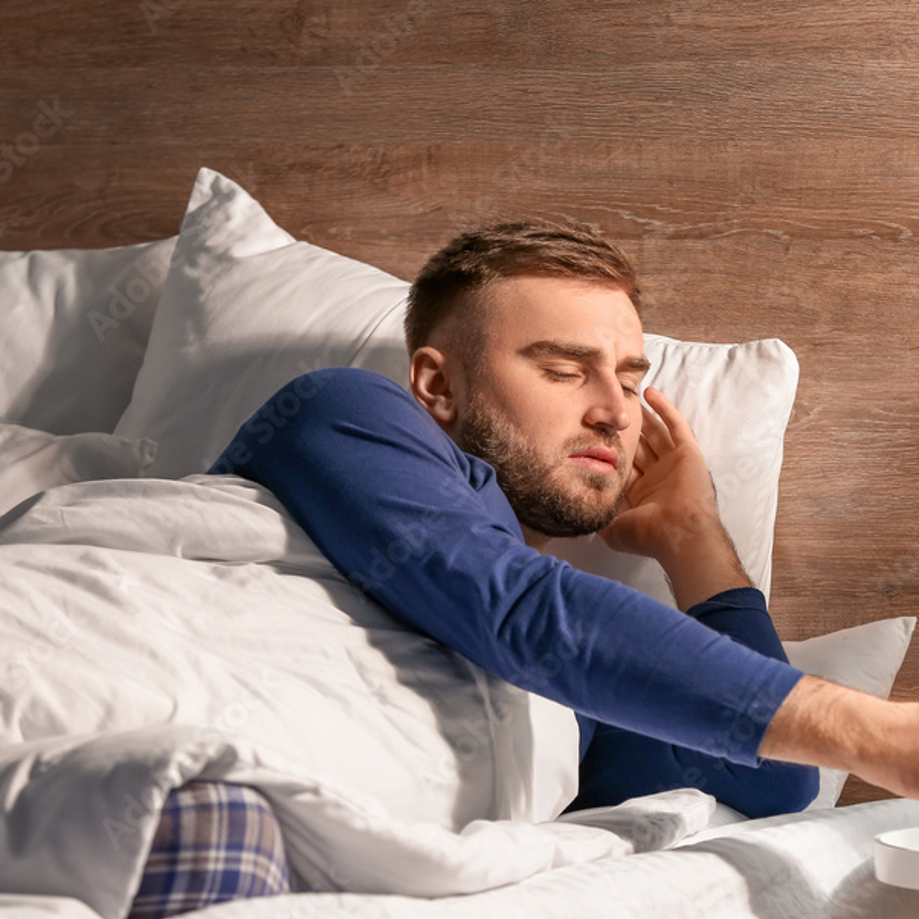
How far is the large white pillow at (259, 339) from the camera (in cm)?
288.2
